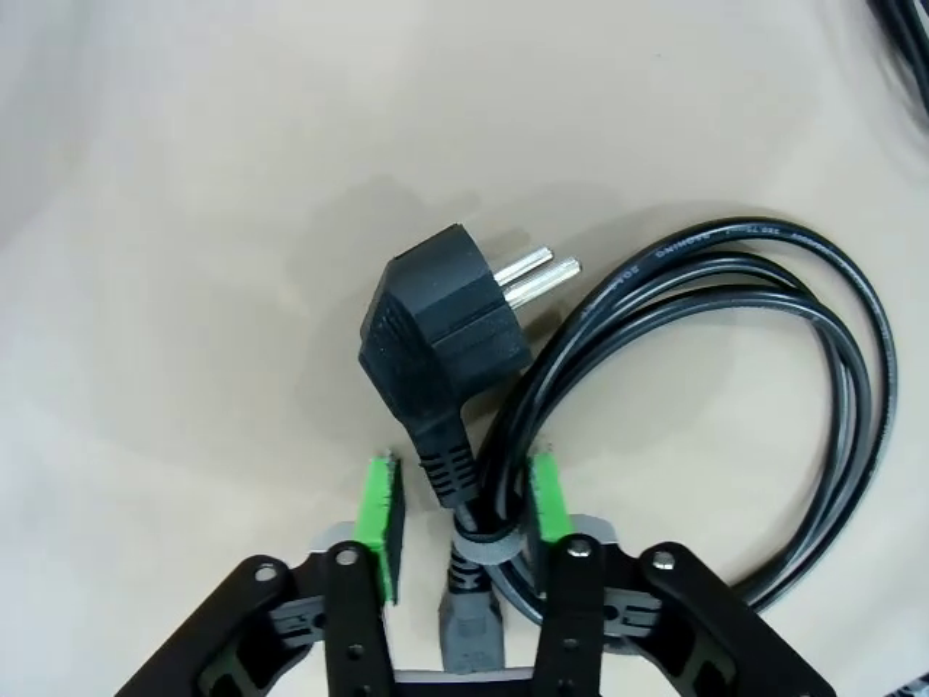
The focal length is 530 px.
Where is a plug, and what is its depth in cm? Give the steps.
Position in the image: (443, 337)
Edge pixels: (366, 317), (503, 380)
Span in the image = sqrt((503 - 366)^2 + (380 - 317)^2) = 151 px
Actual span: about 3.3 cm
Distance from the camera = focal length * actual span / span in the image = 530 * 3.3 / 151 = 11.6 cm
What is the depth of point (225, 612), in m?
0.086
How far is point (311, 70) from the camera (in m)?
0.116
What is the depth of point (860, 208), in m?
0.135
